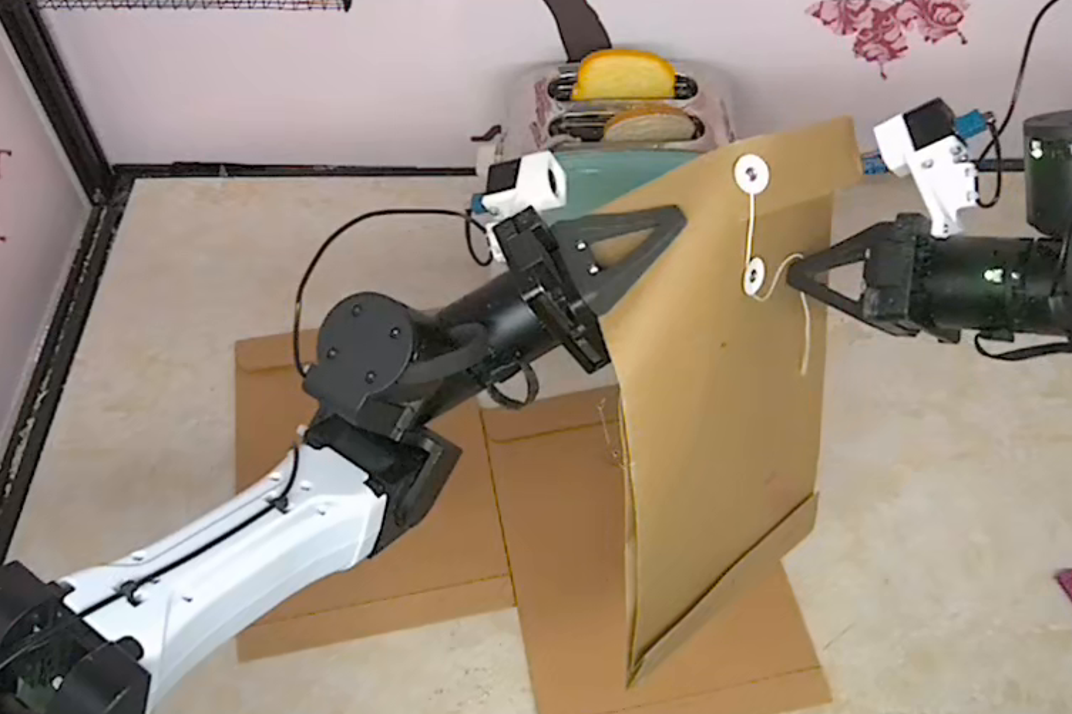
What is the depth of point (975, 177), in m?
0.637
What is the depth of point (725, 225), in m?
0.631
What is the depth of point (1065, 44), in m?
1.152
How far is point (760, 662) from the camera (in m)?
0.869
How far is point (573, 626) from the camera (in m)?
0.893
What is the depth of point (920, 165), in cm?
64.8
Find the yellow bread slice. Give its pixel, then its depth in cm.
(619, 74), 104.3 cm
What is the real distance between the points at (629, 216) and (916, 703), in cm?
51.0
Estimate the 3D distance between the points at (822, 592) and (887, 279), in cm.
39.3
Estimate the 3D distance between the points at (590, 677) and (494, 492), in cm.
18.5
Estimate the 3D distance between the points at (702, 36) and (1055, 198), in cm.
63.5
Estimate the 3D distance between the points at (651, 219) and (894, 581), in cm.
48.9
